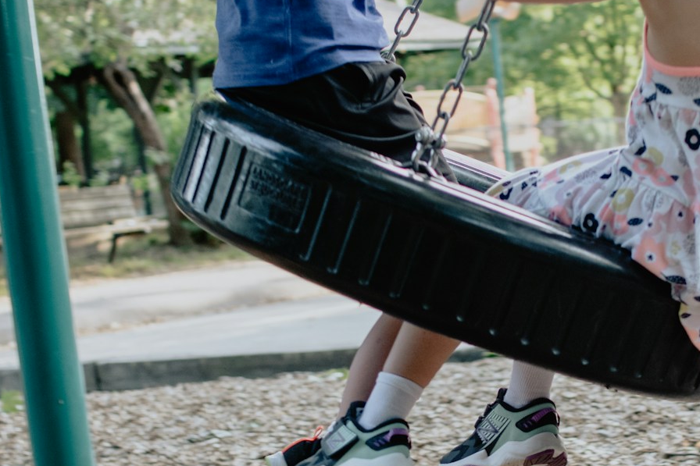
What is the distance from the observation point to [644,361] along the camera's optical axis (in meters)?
2.18

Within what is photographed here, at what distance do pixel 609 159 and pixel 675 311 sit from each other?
12.2 inches

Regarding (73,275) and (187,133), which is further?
(73,275)

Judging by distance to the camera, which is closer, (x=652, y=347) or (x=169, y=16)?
(x=652, y=347)

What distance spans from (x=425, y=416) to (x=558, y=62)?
74.7 feet

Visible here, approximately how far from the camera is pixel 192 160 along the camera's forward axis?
2.35 metres

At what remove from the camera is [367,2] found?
2.45m

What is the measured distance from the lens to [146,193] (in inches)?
845

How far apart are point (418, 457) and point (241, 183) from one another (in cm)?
272

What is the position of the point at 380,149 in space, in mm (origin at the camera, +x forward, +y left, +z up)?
(2364, -52, 142)

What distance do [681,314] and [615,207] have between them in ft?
0.69

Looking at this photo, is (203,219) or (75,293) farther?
(75,293)

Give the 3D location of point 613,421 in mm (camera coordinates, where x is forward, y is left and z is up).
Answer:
(5003, -975, -699)

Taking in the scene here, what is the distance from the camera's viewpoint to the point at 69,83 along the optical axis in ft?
72.8

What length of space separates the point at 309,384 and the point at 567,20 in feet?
67.9

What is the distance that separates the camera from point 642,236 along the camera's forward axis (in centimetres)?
220

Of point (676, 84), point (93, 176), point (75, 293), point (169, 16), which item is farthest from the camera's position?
point (93, 176)

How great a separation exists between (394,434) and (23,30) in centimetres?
238

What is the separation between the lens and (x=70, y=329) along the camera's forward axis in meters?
4.39

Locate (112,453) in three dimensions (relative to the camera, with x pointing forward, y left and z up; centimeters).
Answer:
(523, 89, -83)

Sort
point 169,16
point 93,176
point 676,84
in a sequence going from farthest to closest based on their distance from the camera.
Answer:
point 93,176, point 169,16, point 676,84

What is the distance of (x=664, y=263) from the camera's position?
2.19 m

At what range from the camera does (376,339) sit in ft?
8.27
